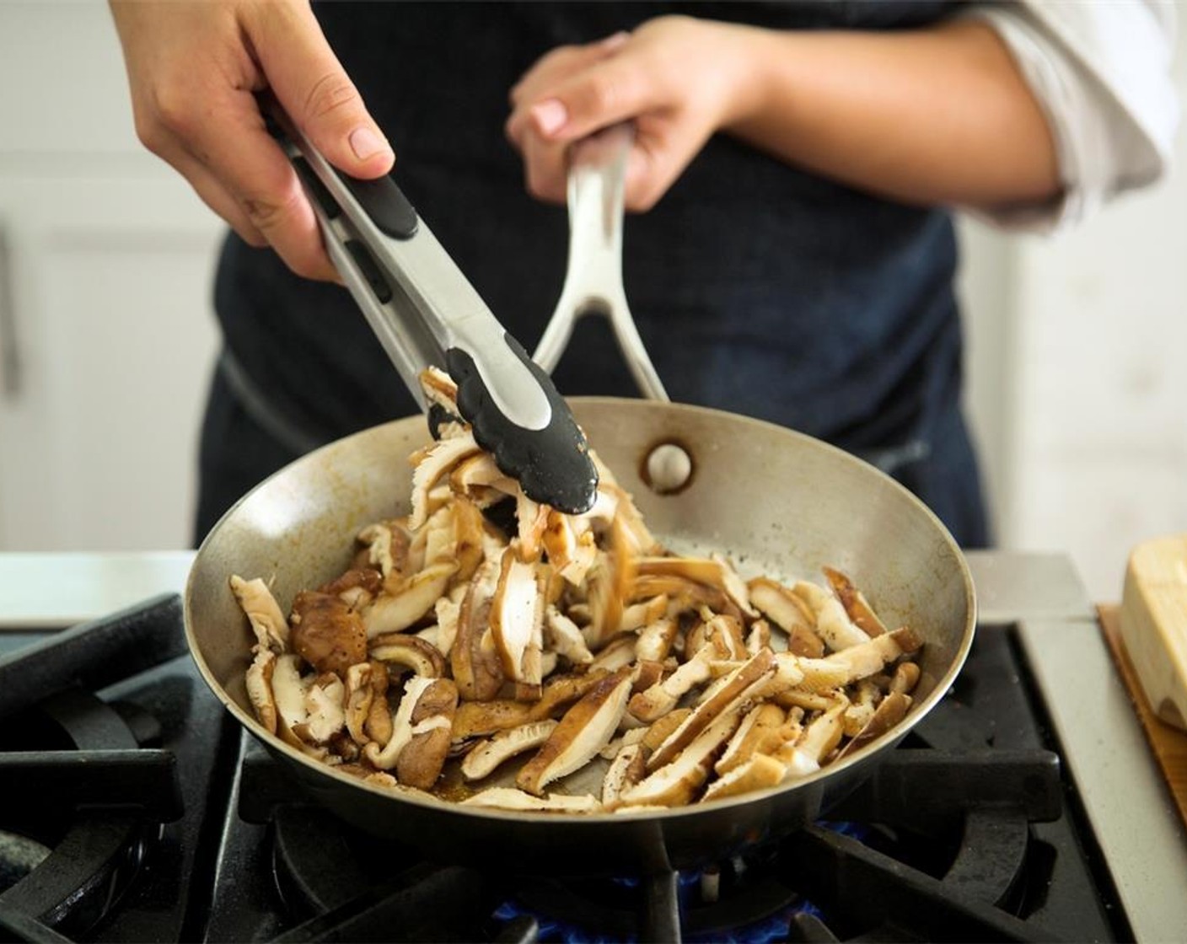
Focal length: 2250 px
the metal tongs observed depth - 71.1 cm.
the stainless steel frying pan located at 707,511 z distance from camera - 82.5 cm.
range to the pan handle located at 598,257 - 81.2 cm.
true distance the stainless steel frying pan located at 707,511 to the pan handle located at 598,257 - 10.1 cm.
pixel 1041,633-to-pixel 773,326 depth gap - 22.5 cm.
range to the sliced mushroom located at 477,639 - 72.4 cm.
